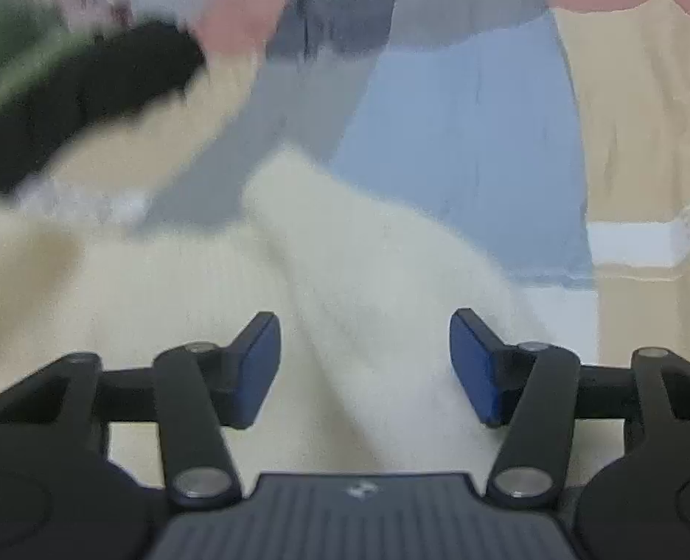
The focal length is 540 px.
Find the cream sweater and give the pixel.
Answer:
(356, 284)

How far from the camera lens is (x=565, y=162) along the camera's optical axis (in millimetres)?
268

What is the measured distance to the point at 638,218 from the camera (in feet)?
0.758

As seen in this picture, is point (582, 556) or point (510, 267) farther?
point (510, 267)

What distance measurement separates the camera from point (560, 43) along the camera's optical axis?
338mm

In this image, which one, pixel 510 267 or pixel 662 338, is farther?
pixel 510 267

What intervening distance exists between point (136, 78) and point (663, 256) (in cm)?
51.3

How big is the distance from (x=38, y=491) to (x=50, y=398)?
0.081 ft

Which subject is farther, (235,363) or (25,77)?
(25,77)

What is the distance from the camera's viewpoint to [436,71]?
39.7 centimetres

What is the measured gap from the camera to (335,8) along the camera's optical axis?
1.809ft

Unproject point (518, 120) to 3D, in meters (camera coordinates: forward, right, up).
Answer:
(0.303, 0.103, 0.093)

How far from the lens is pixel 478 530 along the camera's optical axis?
0.179 ft

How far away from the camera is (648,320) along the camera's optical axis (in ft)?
0.638

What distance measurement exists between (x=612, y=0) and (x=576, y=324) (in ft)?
0.975

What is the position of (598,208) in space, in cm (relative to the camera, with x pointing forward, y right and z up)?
(24.2, 12.2, 3.2)

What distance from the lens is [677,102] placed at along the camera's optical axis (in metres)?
0.272

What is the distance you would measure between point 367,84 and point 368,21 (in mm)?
131
